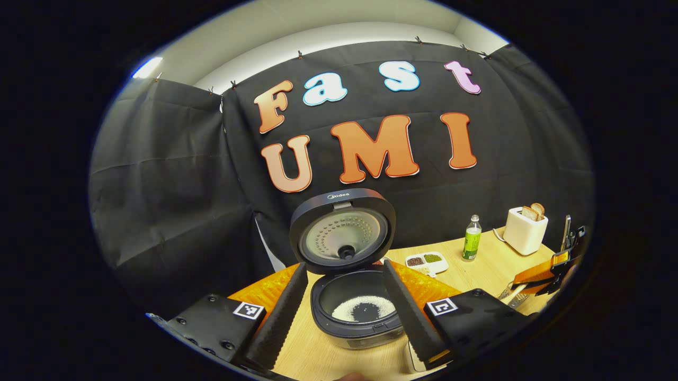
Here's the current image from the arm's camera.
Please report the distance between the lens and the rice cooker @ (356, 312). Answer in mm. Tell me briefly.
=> Its depth is about 321 millimetres.
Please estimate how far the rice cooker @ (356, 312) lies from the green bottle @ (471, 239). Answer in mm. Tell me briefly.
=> Close to 463 millimetres.
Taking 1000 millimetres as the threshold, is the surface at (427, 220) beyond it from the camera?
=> no
